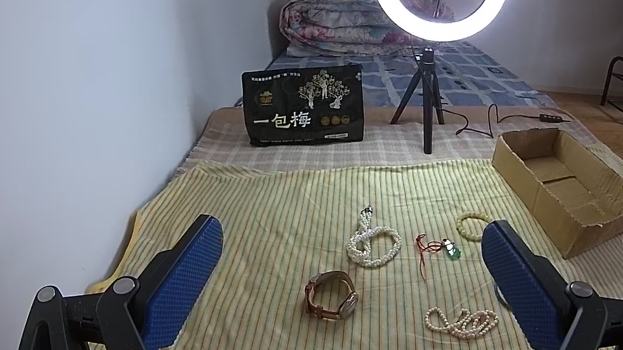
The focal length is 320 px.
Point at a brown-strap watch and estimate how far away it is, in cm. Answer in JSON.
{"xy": [331, 295], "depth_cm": 32.5}
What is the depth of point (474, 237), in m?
0.391
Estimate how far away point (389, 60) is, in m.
1.271
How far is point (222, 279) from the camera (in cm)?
33.4
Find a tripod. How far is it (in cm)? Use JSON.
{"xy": [427, 93], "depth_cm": 61.4}
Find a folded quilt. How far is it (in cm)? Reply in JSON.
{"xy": [338, 19], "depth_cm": 127.1}
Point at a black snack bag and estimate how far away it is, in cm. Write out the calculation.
Location: (303, 109)
Edges: (242, 108), (363, 101)
Size in pixels = sqrt((363 - 242)**2 + (108 - 101)**2) = 121 px
Actual size ~ 23.9 cm
Distance = focal length * actual size / size in pixels = 320 * 23.9 / 121 = 63.2 cm
